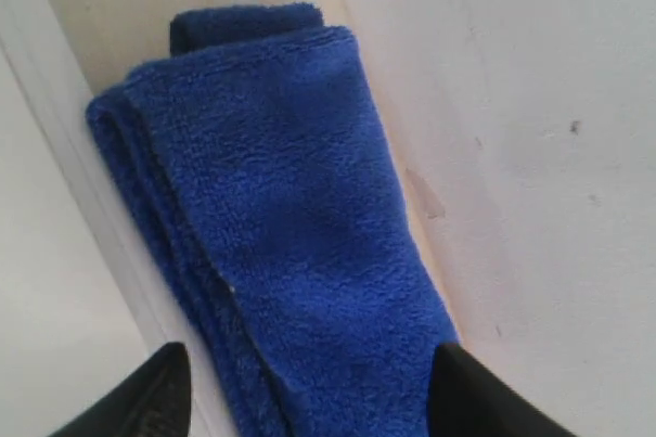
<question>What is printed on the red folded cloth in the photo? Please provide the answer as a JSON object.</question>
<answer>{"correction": "The folded cloth is blue, not red.", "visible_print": null}</answer>
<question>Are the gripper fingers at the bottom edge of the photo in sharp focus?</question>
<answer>The gripper fingers appear blurred rather than sharply focused.</answer>
<question>Is the gripper's aim off the blue cloth at pixel <297, 272> by no more than 3 cm?</question>
<answer>yes</answer>
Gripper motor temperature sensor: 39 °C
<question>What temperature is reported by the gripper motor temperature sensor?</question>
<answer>The gripper motor temperature sensor reports 39 °C.</answer>
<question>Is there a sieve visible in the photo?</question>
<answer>No, there is no sieve visible in the photo.</answer>
